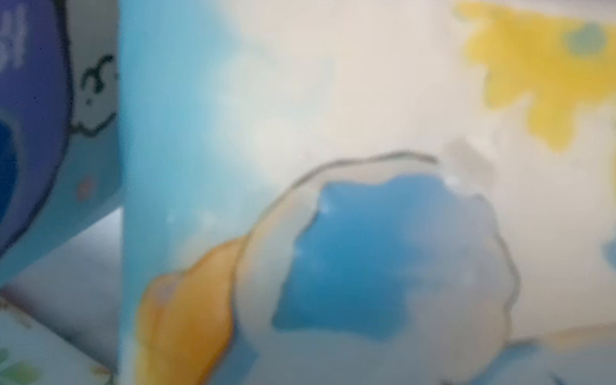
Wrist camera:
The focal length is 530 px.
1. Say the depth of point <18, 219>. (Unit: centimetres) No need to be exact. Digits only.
8
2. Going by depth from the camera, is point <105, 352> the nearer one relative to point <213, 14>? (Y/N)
N
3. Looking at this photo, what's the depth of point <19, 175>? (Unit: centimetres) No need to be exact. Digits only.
8
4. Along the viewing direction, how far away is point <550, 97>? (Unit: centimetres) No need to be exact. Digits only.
5
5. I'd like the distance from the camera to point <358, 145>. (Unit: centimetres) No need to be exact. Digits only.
5
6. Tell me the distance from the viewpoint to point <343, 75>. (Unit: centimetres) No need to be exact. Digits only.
5
